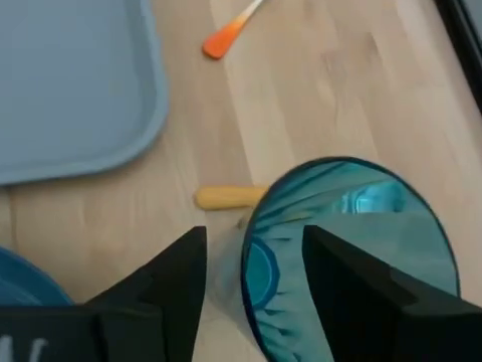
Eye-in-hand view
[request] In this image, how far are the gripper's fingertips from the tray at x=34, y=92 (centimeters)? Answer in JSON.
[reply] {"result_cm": 24.2}
